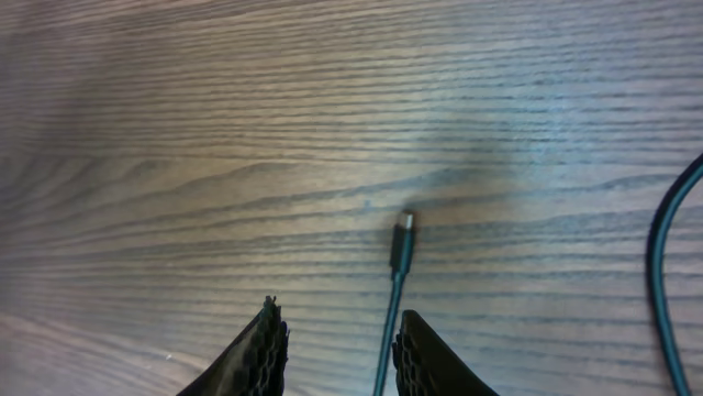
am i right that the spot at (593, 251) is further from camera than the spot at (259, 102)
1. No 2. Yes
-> 1
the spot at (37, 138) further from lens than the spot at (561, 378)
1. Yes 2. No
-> 1
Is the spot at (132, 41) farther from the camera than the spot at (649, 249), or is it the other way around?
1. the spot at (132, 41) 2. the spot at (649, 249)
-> 1
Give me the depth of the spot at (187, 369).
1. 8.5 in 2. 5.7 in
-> 1
